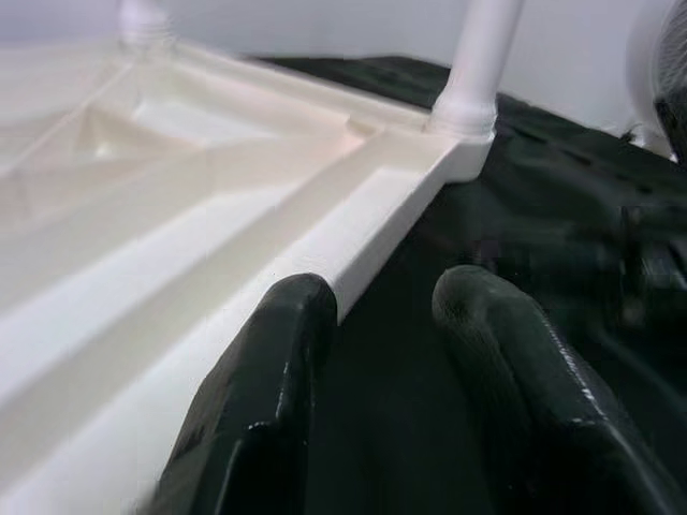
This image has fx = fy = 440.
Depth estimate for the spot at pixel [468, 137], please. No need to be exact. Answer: about 29 cm
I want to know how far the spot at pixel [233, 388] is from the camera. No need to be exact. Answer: about 6 cm
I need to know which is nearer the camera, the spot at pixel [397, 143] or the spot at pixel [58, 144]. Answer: the spot at pixel [58, 144]
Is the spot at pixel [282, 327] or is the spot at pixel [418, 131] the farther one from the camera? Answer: the spot at pixel [418, 131]
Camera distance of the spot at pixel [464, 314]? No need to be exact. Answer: about 8 cm
